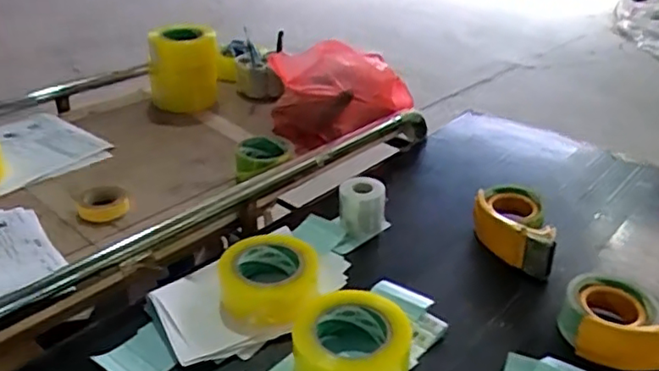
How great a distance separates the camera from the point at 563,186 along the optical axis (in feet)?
3.40

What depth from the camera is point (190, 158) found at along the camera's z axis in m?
1.10

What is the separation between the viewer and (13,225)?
2.753 feet

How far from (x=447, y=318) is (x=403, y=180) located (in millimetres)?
372

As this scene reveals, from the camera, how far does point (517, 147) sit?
1.15 metres

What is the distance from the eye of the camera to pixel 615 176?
1.07 meters

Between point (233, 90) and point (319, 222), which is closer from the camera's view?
point (319, 222)

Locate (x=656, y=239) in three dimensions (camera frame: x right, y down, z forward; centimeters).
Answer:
(49.3, 8.1, 92.3)

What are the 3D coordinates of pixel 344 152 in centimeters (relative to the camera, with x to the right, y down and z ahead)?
(2.6, -5.8, 105.9)

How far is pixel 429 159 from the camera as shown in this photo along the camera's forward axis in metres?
1.15

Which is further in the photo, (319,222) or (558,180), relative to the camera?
(558,180)

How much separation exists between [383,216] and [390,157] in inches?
9.42

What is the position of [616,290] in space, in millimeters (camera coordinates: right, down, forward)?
(342, 125, 730)

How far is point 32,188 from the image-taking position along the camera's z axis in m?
0.94

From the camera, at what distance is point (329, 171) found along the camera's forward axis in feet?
3.49

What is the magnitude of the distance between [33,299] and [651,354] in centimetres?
69.4

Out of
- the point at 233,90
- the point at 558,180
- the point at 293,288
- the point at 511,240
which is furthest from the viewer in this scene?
the point at 233,90

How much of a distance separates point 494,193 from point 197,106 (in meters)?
0.63

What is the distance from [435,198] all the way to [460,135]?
0.23 meters

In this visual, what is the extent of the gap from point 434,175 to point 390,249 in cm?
22.5

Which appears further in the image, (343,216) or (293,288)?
(343,216)

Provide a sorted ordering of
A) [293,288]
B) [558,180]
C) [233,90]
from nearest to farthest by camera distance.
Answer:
1. [293,288]
2. [558,180]
3. [233,90]

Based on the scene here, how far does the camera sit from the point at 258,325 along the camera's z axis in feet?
2.45
